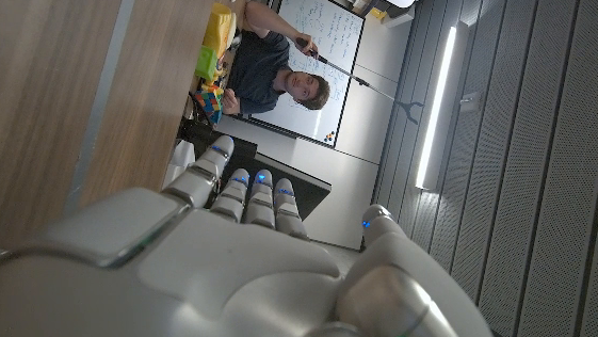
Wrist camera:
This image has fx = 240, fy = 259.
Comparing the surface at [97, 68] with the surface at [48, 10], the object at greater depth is the surface at [97, 68].
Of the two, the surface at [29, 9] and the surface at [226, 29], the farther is the surface at [226, 29].
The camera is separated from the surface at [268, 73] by 1.361 m.
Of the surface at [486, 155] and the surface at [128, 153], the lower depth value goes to the surface at [128, 153].
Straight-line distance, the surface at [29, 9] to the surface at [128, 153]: 0.183 m.
